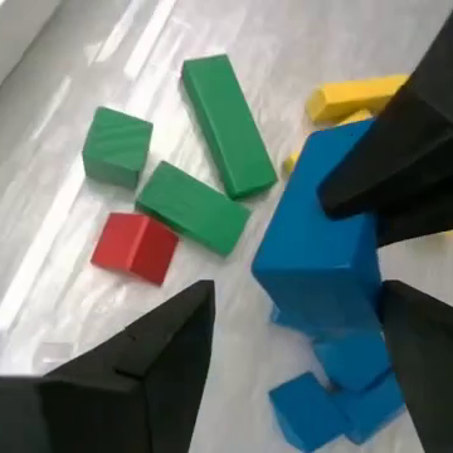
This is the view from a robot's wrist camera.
Before I do anything, I need to know how wide the green cube seen at column 120, row 134 is. Give it in metres.
=> Roughly 0.031m.
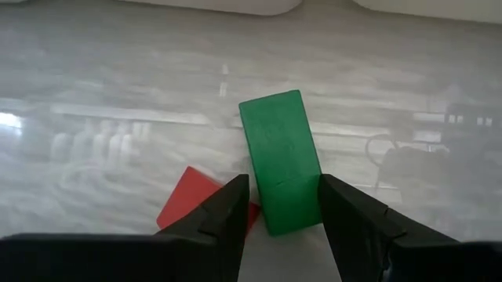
Before I do anything, I need to know how wide the green block seen at column 286, row 167 is. Give it in metres.
=> Roughly 0.027m.
